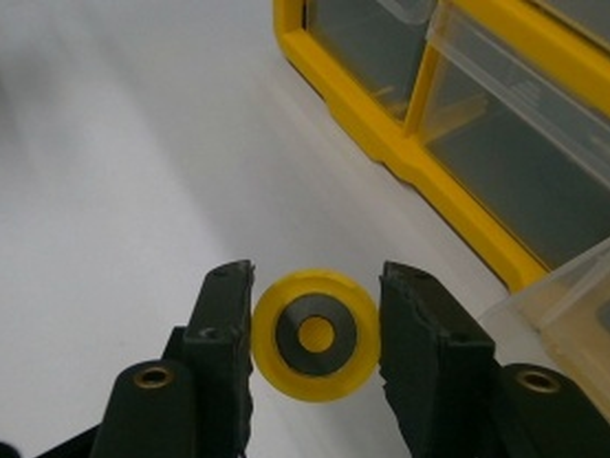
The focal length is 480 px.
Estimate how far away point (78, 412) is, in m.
0.224
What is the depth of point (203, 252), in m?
0.267
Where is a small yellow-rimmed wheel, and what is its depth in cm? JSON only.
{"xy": [316, 315], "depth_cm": 8.8}
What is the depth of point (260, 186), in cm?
29.1
